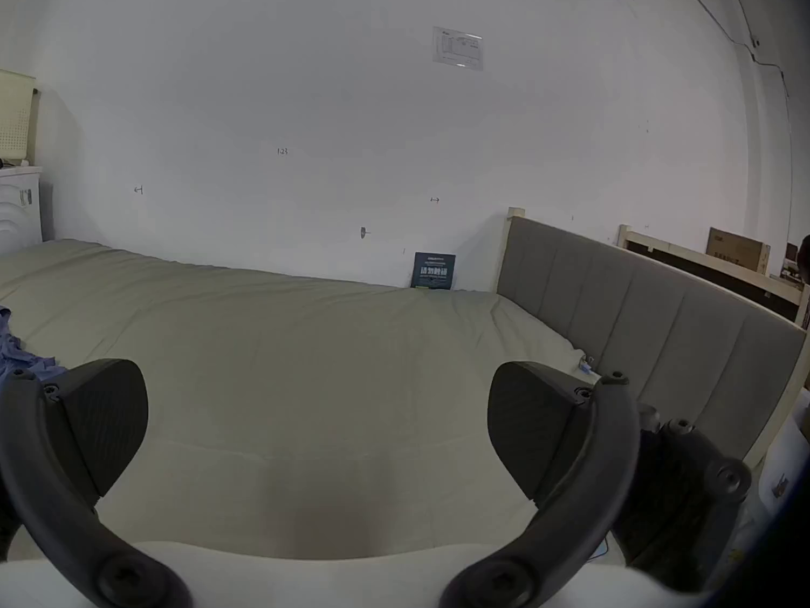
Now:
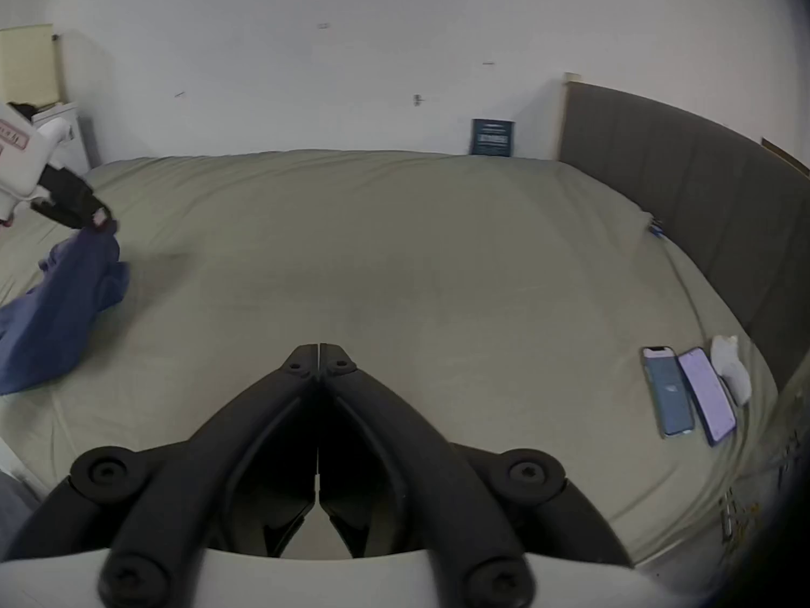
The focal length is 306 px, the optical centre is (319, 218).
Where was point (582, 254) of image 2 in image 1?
hidden
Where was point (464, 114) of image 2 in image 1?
[407, 247]
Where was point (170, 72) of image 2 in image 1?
[133, 165]
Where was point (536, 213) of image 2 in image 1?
[464, 359]
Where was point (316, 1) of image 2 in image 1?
[280, 125]
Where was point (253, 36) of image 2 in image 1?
[216, 149]
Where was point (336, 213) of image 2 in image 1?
[268, 354]
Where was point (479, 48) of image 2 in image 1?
[428, 185]
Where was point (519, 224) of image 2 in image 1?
[444, 374]
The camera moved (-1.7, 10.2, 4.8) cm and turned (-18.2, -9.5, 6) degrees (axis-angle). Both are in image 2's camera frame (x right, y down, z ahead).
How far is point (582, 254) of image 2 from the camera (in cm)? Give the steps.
In image 1: hidden, so can't triangulate
Estimated depth ~ 42.8 cm
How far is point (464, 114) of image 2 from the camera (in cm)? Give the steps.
In image 1: (407, 247)
Lens distortion: too large to triangulate
Estimated depth ~ 104.4 cm
